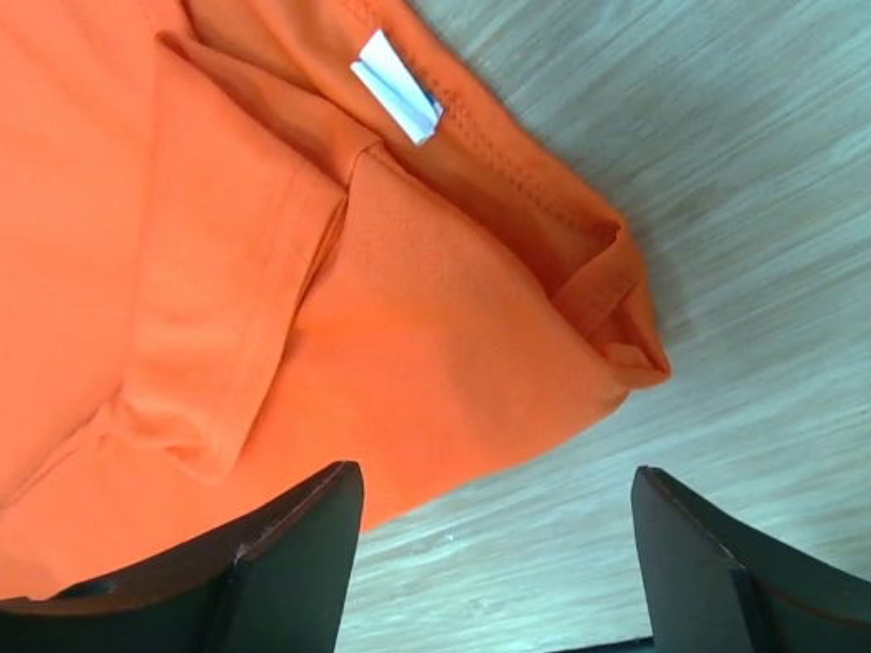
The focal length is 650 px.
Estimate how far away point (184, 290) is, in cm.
21.4
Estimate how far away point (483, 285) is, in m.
0.168
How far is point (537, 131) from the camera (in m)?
0.159
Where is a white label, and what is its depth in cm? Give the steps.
Position in the image: (379, 66)
Edge pixels: (364, 47), (432, 132)
Size in pixels = sqrt((432 - 364)^2 + (132 - 47)^2) = 109 px
Actual size ≈ 2.6 cm
Distance = focal length * actual size / size in pixels = 650 * 2.6 / 109 = 15.5 cm
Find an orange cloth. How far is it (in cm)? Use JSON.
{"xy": [243, 290], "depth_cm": 20.3}
